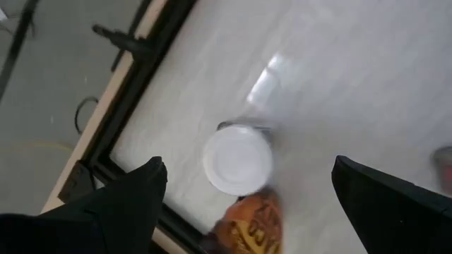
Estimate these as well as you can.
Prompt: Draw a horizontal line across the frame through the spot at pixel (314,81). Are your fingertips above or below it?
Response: below

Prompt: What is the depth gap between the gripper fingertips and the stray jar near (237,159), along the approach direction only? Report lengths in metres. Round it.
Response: around 0.03 metres

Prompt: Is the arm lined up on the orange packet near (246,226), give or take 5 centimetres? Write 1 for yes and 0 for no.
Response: 0

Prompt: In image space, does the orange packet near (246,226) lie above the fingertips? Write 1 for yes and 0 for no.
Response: 0

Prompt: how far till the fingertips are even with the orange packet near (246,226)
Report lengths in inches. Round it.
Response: around 2 inches

